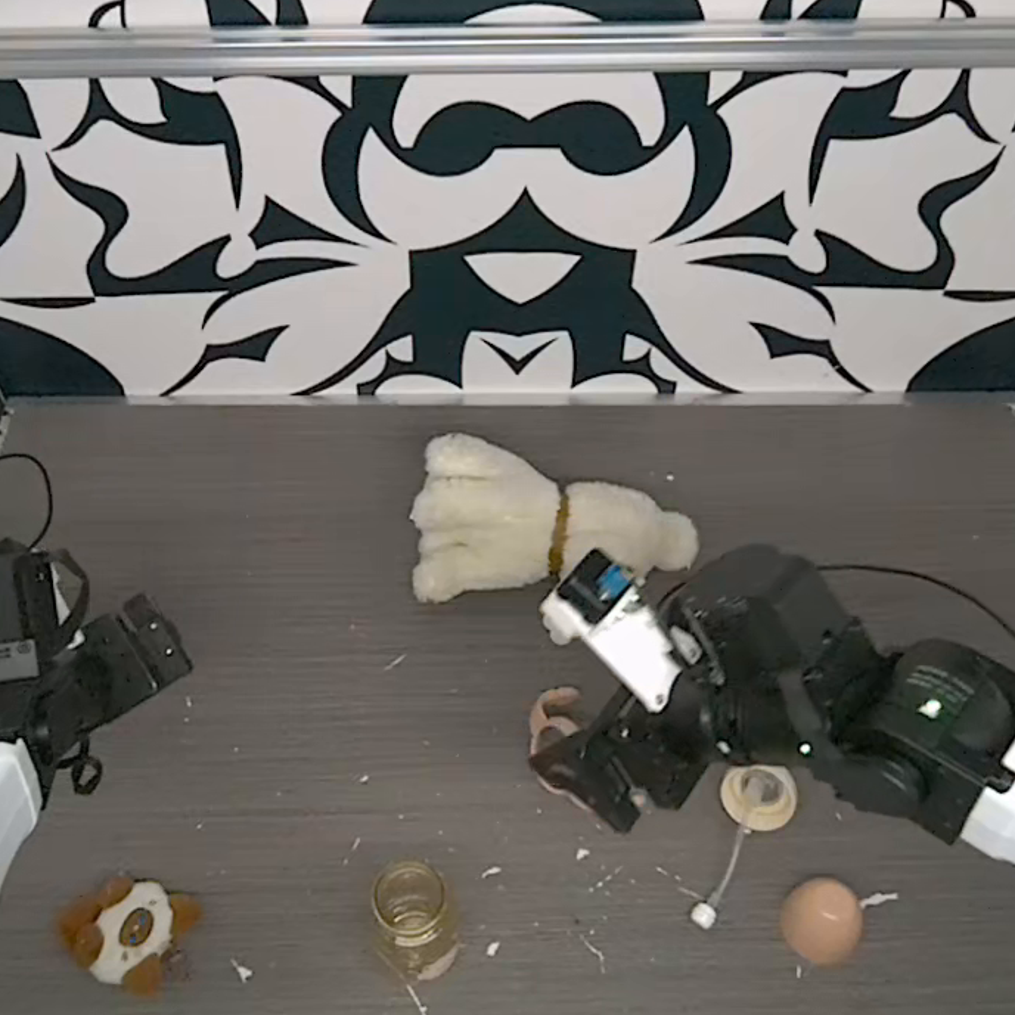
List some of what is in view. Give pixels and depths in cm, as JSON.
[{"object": "pink bottle cap", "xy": [820, 921], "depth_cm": 84.1}]
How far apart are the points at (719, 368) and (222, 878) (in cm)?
74.5
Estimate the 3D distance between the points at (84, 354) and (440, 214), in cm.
42.8
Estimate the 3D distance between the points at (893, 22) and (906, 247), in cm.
25.1
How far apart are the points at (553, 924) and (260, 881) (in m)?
0.236
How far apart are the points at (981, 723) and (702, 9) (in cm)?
68.1
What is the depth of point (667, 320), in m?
1.197
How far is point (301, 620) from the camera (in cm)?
106.1
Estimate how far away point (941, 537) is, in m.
1.118
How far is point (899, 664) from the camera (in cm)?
54.5
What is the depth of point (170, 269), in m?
1.140
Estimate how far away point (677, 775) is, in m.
0.651
